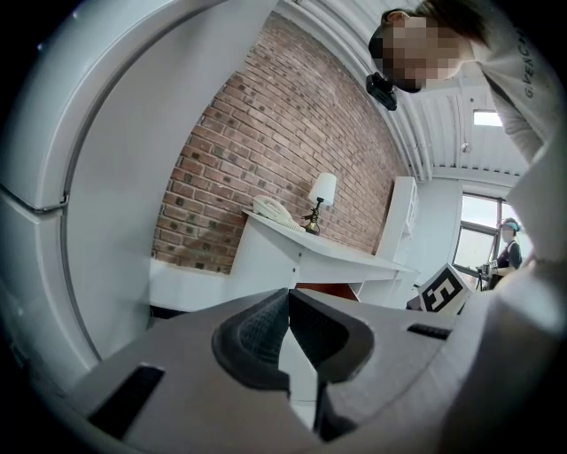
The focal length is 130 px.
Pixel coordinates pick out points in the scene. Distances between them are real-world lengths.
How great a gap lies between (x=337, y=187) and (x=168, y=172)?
106.3cm

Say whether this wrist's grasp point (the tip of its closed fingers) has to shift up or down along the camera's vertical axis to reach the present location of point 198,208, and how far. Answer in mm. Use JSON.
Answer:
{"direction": "up", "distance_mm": 135}

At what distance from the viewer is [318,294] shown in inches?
3.77

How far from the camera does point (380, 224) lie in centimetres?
158.4

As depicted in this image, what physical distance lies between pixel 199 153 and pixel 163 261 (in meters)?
0.560

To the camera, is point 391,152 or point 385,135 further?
point 391,152

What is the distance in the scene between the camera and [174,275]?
53.8 cm

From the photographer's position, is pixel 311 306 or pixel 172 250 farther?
pixel 172 250

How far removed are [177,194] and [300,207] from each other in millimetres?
701

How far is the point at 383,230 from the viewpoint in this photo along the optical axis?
5.500 feet

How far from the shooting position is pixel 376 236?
5.164ft

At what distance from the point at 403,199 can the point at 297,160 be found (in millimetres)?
1558

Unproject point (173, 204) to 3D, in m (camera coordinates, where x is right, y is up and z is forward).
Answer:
(-0.524, 0.100, 0.514)

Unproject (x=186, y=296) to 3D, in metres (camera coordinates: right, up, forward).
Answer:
(-0.539, -0.388, 0.581)

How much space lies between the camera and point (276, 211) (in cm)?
54.4

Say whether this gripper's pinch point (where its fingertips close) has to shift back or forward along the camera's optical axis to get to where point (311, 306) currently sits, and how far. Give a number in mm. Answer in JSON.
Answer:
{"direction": "back", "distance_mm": 29}

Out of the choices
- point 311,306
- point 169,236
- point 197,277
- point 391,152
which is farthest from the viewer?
point 391,152

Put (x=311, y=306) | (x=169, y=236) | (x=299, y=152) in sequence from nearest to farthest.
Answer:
(x=311, y=306) < (x=169, y=236) < (x=299, y=152)

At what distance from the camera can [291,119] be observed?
0.701 meters

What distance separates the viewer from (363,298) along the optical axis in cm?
77.4

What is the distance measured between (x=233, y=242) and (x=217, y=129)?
0.590m

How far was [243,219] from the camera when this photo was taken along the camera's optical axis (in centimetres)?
70.1

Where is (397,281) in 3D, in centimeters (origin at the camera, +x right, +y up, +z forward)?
(88.7, -44.4, 83.2)

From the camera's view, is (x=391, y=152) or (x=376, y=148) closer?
(x=376, y=148)

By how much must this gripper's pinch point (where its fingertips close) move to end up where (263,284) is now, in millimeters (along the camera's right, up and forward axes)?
(-65, -99, 219)

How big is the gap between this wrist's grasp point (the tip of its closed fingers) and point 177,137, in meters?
0.572

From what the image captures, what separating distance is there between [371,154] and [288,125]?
104.5 centimetres
